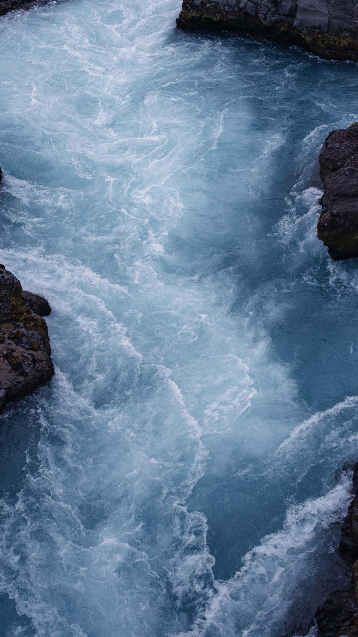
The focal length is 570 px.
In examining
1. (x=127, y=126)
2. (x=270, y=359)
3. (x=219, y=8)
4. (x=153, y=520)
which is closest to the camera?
(x=153, y=520)

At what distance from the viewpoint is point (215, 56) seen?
196ft

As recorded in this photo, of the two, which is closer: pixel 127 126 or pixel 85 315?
pixel 85 315

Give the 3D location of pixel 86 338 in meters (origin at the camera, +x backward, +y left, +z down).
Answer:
(-36.50, 5.98, 1.32)

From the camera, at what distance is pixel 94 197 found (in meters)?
45.8

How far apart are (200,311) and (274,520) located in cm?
1448

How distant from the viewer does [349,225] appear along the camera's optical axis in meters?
37.9

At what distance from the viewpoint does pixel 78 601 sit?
85.7 feet

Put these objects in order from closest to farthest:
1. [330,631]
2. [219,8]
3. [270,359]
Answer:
[330,631] < [270,359] < [219,8]

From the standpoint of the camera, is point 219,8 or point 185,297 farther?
point 219,8

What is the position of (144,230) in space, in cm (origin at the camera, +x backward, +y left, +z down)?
(-4284, 260, -664)

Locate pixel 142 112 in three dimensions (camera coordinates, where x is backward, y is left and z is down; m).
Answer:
(-53.06, 3.44, -19.32)

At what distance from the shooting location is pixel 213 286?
128ft

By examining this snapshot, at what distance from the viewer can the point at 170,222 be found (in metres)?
43.3

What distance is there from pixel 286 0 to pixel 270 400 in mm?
44861

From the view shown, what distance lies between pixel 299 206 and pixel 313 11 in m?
26.6

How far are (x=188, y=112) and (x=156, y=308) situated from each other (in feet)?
78.3

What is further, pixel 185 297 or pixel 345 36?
pixel 345 36

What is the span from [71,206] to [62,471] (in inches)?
893

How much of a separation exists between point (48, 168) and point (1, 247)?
10.2 m

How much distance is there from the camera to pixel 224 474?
30.0 metres

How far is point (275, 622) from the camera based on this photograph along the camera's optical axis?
984 inches

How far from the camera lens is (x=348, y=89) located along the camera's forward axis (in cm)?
5353
